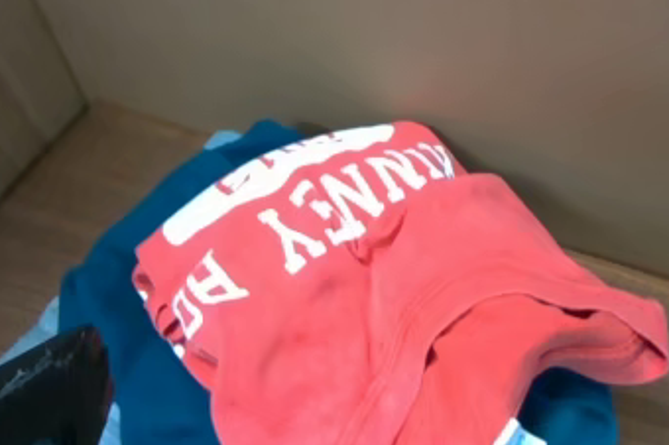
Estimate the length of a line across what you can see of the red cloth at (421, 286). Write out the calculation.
True size ≈ 17.5 cm
Endpoints: (212, 394), (540, 226)
Size in pixels = √((540 − 212)² + (394 − 226)²) = 369 px
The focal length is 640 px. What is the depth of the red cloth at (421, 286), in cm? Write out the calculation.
Depth = focal length × true size / size in pixels = 640 × 17.5 / 369 = 30.4 cm
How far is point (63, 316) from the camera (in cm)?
33.7
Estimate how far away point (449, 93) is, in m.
0.39
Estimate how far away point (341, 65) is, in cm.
40.9
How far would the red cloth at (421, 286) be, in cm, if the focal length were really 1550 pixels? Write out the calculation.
Depth = focal length × true size / size in pixels = 1550 × 17.5 / 369 = 73.5 cm
